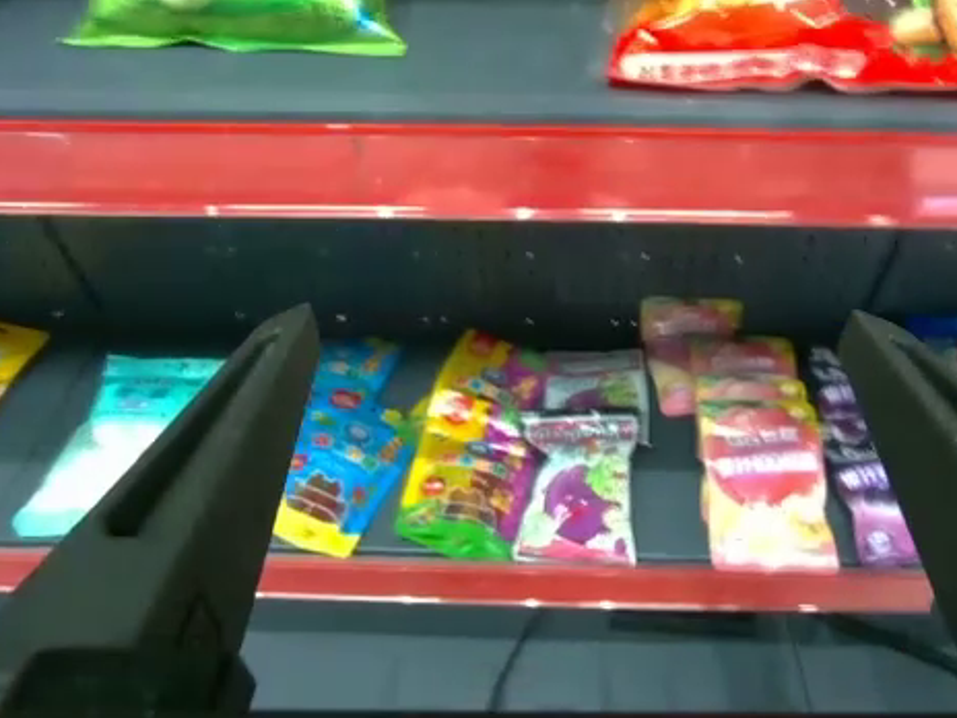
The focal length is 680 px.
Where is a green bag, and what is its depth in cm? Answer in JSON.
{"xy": [227, 11], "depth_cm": 32.6}
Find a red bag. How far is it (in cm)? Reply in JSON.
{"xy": [805, 29], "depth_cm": 29.7}
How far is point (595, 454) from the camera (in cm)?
63.0
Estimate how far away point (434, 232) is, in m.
0.690
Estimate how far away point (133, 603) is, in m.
0.070
